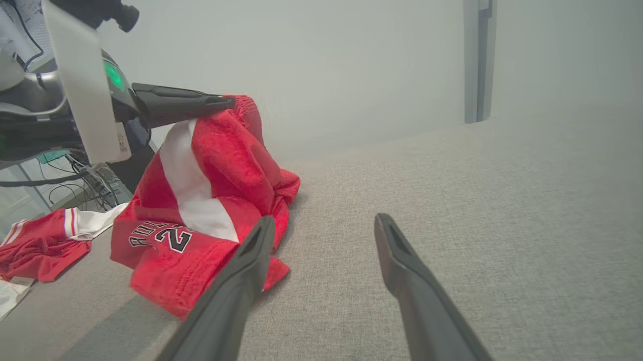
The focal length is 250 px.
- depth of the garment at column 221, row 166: 21.7 cm
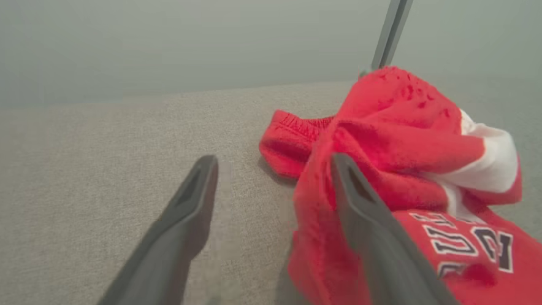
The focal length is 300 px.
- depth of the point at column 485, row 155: 13.2 cm
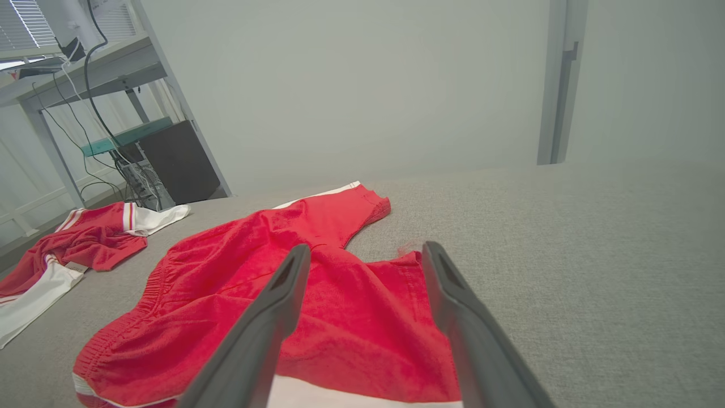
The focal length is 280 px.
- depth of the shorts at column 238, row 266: 31.3 cm
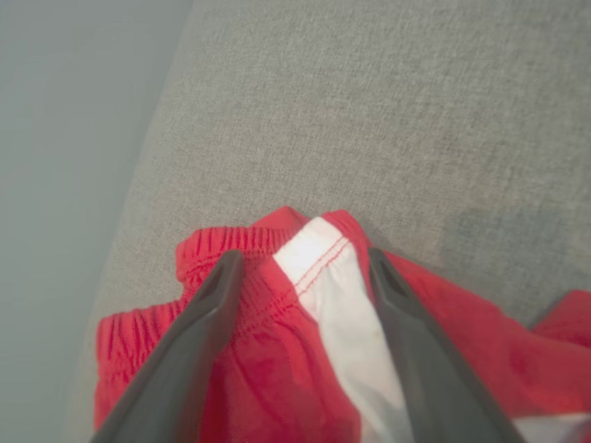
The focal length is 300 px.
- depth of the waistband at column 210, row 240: 11.2 cm
